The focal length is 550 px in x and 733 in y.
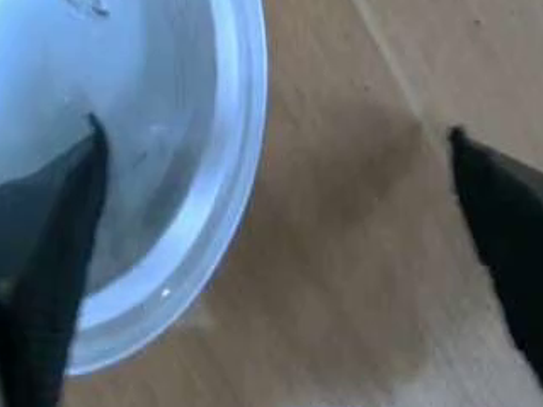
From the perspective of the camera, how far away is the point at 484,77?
142 mm

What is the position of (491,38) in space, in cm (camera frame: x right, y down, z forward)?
(5.5, -3.2, 14.3)

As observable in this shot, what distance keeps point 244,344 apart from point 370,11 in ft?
0.229

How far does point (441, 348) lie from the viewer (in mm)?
139

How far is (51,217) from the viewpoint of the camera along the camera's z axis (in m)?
0.093

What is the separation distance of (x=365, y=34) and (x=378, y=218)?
0.114 feet

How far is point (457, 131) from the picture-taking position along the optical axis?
13.4 cm

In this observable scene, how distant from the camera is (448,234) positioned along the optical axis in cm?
14.0

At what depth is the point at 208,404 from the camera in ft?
0.435

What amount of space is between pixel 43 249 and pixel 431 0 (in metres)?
0.104

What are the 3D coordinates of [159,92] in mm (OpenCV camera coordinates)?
(-27, -20, 131)

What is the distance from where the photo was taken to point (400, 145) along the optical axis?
5.48 inches

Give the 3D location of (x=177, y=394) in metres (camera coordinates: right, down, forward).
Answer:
(-0.023, 0.034, 0.132)

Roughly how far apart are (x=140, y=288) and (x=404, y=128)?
0.071m

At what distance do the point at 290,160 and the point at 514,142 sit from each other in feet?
0.186

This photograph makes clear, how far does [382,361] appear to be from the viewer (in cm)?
13.7

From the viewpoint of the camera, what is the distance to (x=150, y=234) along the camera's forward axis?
0.126 meters

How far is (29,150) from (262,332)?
0.065 m
